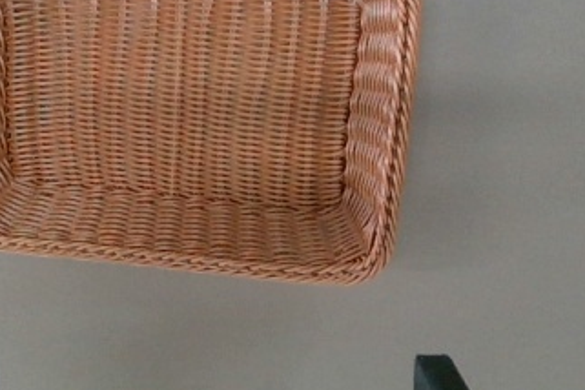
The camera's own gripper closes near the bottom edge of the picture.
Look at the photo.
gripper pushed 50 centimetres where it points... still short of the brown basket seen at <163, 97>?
nope
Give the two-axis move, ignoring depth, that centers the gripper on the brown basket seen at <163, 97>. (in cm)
left 6.0, up 3.3
